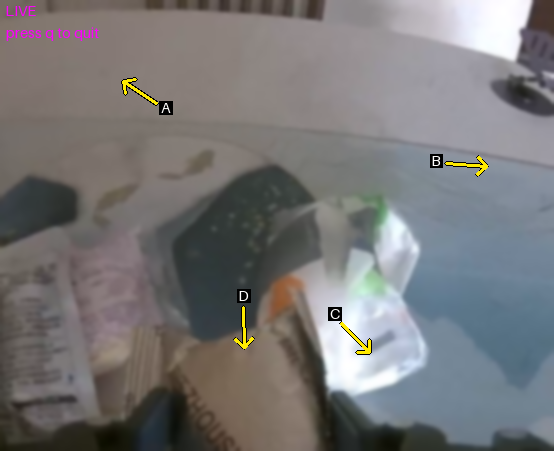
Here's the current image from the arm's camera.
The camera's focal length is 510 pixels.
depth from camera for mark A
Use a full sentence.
The depth of mark A is 19.1 inches.
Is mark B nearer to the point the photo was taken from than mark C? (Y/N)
N
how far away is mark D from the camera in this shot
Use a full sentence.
In camera coordinates, mark D has a depth of 4.9 inches.
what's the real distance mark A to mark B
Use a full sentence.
Mark B lies at a distance from mark A of about 13.9 inches.
